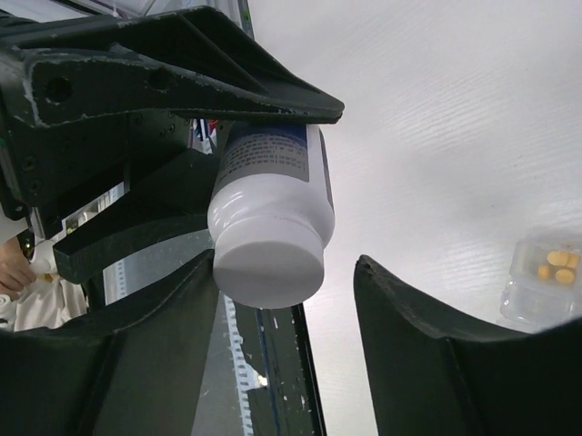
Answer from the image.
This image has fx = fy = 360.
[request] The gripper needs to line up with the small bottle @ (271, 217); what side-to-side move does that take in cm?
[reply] 0.4 cm left
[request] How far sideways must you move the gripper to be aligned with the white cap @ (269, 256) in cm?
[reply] 0.5 cm left
